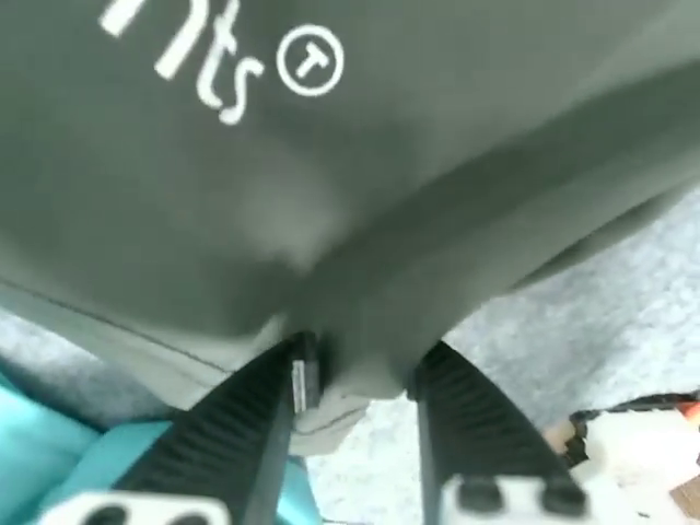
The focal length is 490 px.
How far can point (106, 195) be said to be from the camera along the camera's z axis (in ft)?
0.342

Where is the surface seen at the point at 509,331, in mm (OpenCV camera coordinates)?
(57, 24, 176)

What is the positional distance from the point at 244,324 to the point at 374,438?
3.54 inches

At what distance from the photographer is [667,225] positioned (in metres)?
0.162

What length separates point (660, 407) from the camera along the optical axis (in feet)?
0.768

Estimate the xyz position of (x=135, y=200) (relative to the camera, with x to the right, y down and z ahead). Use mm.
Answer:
(-46, -14, 107)

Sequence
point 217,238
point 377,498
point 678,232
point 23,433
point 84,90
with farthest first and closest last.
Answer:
point 377,498 > point 678,232 > point 23,433 > point 217,238 > point 84,90

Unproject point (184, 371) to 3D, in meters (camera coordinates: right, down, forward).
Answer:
(-0.045, 0.030, 0.136)

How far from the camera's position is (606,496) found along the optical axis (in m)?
0.219

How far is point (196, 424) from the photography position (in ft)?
0.309

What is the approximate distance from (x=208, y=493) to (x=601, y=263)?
5.58 inches

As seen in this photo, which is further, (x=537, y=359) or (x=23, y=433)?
(x=537, y=359)

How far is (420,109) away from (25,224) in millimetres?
89

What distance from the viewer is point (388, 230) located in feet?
0.407

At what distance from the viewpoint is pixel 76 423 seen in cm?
14.6

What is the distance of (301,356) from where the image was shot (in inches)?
4.80

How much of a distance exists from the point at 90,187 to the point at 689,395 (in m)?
0.268

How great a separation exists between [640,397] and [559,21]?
186 millimetres

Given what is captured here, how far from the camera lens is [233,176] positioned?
11.0 cm

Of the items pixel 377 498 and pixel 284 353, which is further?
pixel 377 498

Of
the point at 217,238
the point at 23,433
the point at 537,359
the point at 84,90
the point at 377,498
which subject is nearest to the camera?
the point at 84,90

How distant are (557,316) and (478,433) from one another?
0.329 feet

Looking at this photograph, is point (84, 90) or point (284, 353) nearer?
point (84, 90)
